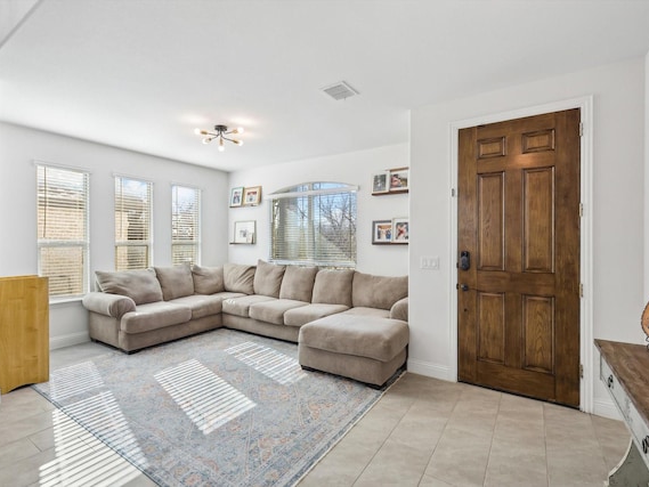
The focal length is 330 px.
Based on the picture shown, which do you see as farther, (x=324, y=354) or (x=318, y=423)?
(x=324, y=354)

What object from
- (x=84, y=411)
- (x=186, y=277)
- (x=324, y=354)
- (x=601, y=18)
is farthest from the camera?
(x=186, y=277)

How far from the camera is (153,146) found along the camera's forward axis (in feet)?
14.8

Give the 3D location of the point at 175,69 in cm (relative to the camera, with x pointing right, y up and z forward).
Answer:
(-113, 132, 247)

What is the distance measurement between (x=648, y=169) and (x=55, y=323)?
583 centimetres

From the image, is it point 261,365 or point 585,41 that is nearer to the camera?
point 585,41

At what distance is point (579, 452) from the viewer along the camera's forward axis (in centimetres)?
211

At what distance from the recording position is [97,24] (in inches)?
77.1

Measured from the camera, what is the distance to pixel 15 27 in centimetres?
199

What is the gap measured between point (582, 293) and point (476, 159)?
52.9 inches

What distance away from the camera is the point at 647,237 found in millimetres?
2395

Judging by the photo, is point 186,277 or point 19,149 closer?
point 19,149

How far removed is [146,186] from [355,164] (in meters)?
3.17

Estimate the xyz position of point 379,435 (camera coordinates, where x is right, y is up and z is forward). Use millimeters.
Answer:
(358, -1275, 2246)

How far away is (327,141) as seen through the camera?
443 centimetres

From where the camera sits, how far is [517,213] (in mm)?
2856

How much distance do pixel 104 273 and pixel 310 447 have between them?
11.7ft

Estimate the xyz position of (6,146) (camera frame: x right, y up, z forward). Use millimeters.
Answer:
(-3534, 1074, 3545)

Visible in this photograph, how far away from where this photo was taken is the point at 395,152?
4595mm

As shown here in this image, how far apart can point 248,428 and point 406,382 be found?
4.98 ft

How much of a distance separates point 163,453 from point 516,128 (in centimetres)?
351

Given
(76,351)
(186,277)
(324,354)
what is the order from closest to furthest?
(324,354)
(76,351)
(186,277)

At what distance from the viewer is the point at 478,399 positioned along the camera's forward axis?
9.13ft
